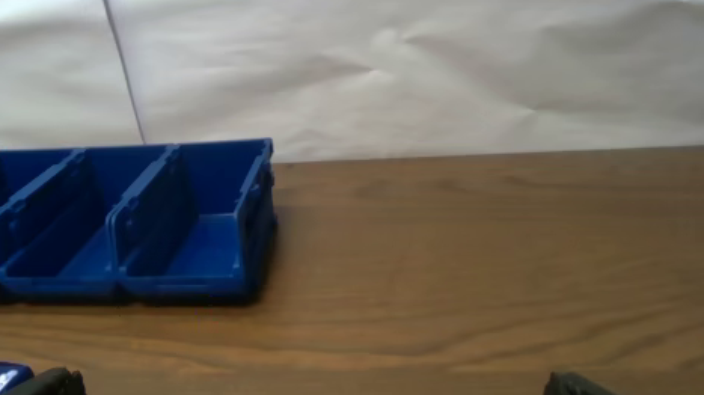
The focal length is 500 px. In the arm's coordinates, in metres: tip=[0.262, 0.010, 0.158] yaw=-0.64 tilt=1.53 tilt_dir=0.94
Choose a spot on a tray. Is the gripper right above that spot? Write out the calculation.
Tray: at (201, 255)
Going straight down, the gripper lands: below the picture
Offset right in the picture ≈ -0.128 m
Offset up in the picture ≈ 0.301 m
Picture right, in the arm's axes = (cos(yaw), sin(yaw)) = (cos(-0.64), sin(-0.64)) = (0.802, -0.597)
Picture up, in the arm's axes = (-sin(yaw), cos(yaw)) = (0.597, 0.802)
Move = offset right × picture right + offset up × picture up = -0.128 × (0.802, -0.597) + 0.301 × (0.597, 0.802) = (0.077, 0.318) m
New position = tip + move = (0.262, 0.010) + (0.077, 0.318) = (0.339, 0.328) m
Distance to move = √(0.077² + 0.318²) = 0.327 m
Lined up (within 0.02 m)? 0.327 ≥ 0.02, so no
